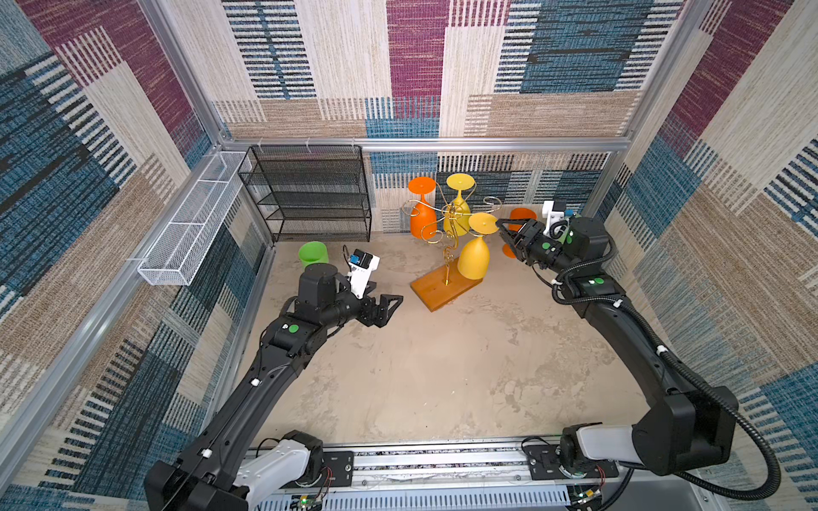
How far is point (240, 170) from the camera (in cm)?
87.7
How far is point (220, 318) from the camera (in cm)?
94.1
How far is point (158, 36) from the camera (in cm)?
73.2
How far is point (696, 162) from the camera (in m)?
0.756
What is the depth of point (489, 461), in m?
0.769
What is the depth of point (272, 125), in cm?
93.0
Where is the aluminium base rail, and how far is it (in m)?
(481, 477), 0.739 m
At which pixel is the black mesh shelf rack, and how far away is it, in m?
(305, 193), 1.130 m
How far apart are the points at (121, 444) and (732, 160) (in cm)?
134.6
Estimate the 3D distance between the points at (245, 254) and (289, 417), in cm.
56.8
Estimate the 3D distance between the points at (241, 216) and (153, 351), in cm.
51.5
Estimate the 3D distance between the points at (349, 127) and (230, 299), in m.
0.640
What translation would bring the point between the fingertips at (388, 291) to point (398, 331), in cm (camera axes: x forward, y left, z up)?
24.2, -1.3, -14.0
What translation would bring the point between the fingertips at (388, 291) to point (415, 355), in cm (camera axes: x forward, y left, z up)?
19.9, -6.4, -20.0
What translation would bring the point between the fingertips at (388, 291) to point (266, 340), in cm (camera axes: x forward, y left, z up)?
-23.1, 17.4, -5.7
